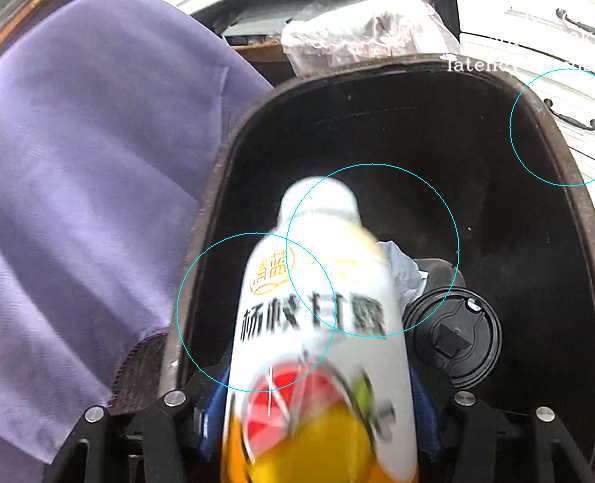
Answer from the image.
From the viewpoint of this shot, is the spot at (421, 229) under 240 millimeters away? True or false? false
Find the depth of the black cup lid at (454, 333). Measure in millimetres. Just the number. 185
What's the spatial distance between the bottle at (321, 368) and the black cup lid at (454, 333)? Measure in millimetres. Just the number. 166
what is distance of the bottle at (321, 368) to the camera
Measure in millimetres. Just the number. 66
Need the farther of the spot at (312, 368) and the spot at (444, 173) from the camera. spot at (444, 173)
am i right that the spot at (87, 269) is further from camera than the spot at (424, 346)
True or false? false
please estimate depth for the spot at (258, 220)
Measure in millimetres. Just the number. 204
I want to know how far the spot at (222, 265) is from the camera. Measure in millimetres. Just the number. 167
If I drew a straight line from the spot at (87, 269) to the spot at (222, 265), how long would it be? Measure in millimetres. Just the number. 80
